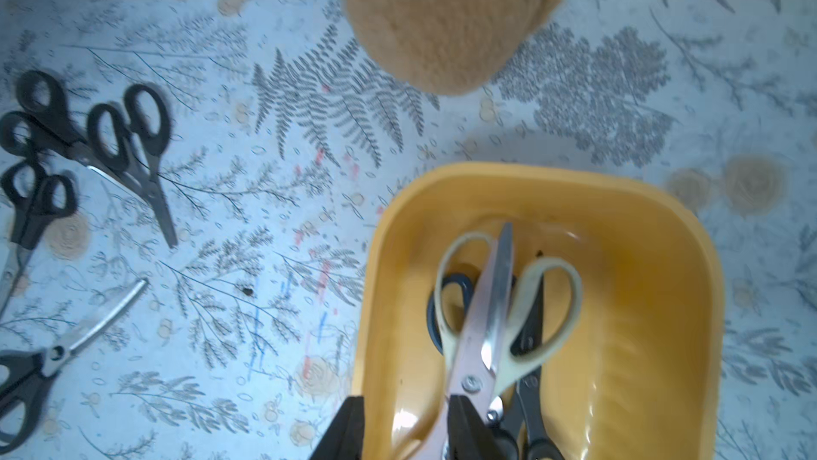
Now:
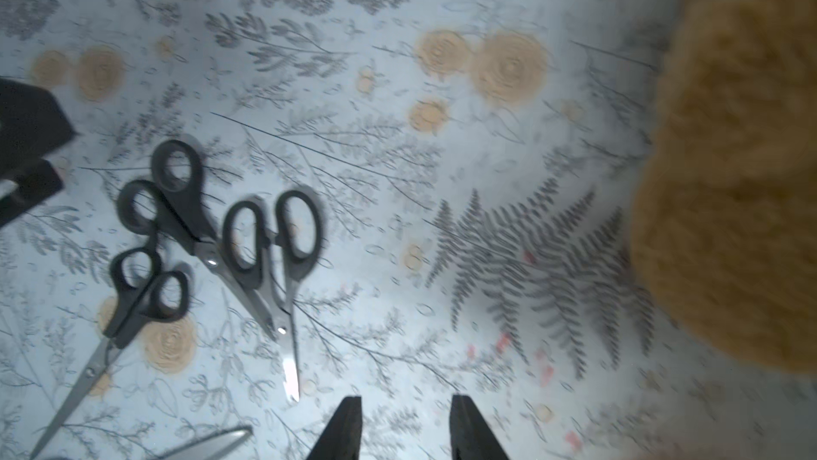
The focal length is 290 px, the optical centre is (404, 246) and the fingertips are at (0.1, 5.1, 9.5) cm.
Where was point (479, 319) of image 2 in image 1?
[299, 145]
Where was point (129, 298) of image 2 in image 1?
[24, 206]
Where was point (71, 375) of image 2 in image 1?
out of view
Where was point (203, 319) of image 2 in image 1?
[91, 209]
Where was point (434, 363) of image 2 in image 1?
[272, 187]
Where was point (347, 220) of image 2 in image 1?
[186, 100]
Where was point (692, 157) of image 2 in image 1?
out of view
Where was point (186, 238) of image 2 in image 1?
[60, 146]
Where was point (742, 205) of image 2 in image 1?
out of view
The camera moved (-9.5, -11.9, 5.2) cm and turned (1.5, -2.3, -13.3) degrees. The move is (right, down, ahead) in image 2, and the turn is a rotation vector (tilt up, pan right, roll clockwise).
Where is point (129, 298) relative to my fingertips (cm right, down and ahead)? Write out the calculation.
In image 1: (24, 206)
Lens distortion: small
With the camera's turn undone = (24, 206) rotated by (-1.5, 2.3, 13.3) degrees = (73, 135)
Shift in y = 135 - 298 = -163 px
Pixels from centre = 135 - 246 = -111 px
Depth = (focal length * move down - pixels from centre * move ahead) / shift = (290 * (-11.9) - (-111) * 5.2) / (-163) = (-3451 - (-577.2)) / (-163) = -2873.8 / (-163) = 17.6 cm
Right of the camera: about -16.8 cm
Down from the camera: about 3.0 cm
From the fingertips = (right, down, depth) - fingertips = (-16.8, 3.0, 17.6) - (0.1, 5.1, 9.5) = (-16.9, -2.1, 8.1) cm
Between the fingers? no
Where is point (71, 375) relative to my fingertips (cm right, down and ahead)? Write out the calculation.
In image 1: out of view, so can't triangulate
Depth: about 19.0 cm
Right of the camera: about -22.0 cm
Down from the camera: about 7.9 cm
From the fingertips = (right, down, depth) - fingertips = (-22.0, 7.9, 19.0) - (0.1, 5.1, 9.5) = (-22.1, 2.8, 9.5) cm
Between the fingers? no
